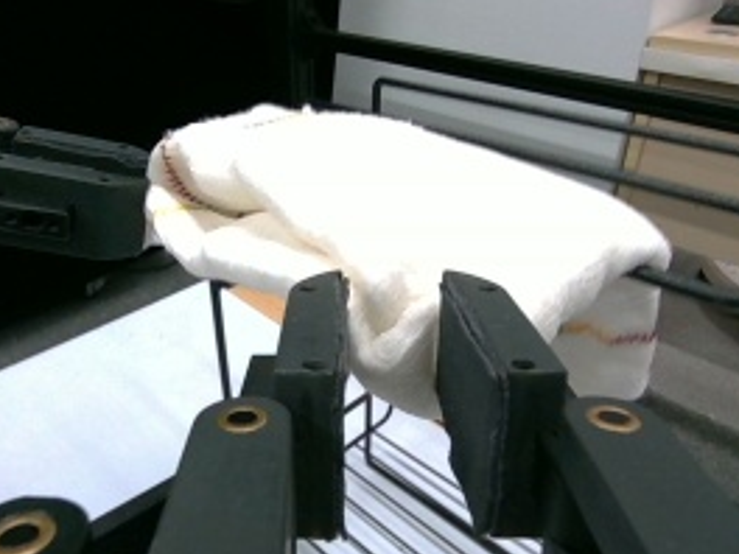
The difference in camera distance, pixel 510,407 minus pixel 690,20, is -48.6 inches.
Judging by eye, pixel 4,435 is 17.3 inches from the camera.
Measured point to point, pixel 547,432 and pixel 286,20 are 56.7 inches apart.
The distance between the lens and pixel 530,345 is 3.1 inches.
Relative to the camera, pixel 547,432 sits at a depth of 2.9 inches.
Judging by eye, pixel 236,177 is 6.7 inches from the camera.
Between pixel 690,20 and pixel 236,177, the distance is 56.4 inches.
